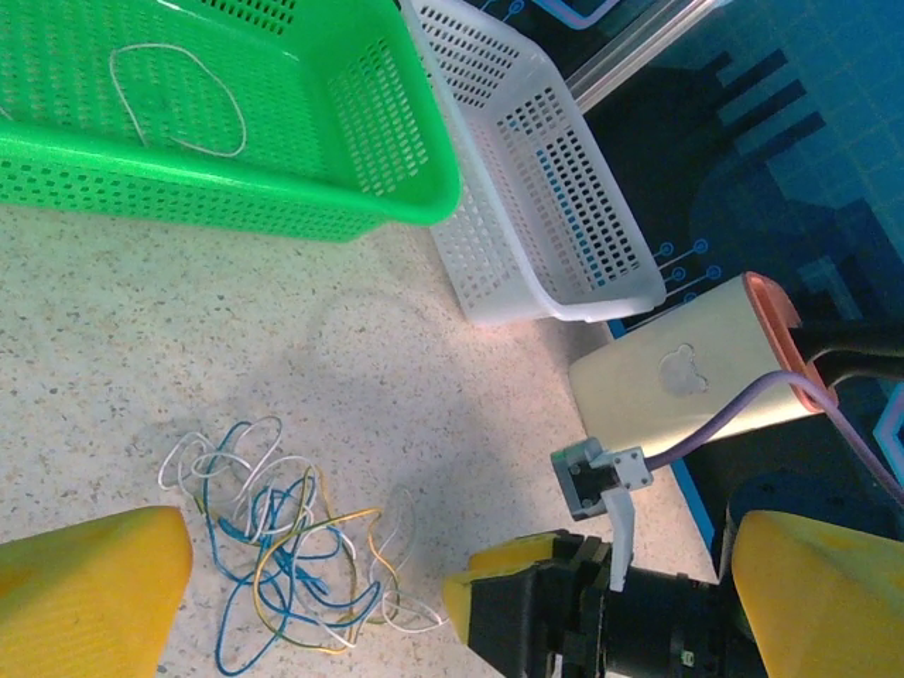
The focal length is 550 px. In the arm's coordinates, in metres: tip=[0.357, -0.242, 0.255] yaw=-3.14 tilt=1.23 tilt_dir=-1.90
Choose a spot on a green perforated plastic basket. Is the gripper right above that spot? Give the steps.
Green perforated plastic basket: pixel (355, 170)
Going straight down, the gripper lands at: (88, 651)
Offset right in the picture ≈ 0.070 m
Offset up in the picture ≈ 0.365 m
Picture right, in the arm's axes = (cos(yaw), sin(yaw)) = (cos(-3.14), sin(-3.14)) = (-1.000, -0.002)
Picture up, in the arm's axes = (-sin(yaw), cos(yaw)) = (0.002, -1.000)
Move = offset right × picture right + offset up × picture up = 0.070 × (-1.000, -0.002) + 0.365 × (0.002, -1.000) = (-0.069, -0.365) m
Goal = tip + move = (0.357, -0.242) + (-0.069, -0.365) = (0.288, -0.607) m
Length of the move = √((-0.069)² + (-0.365)²) = 0.371 m
Lined up (within 0.02 m)? 0.371 ≥ 0.02, so no
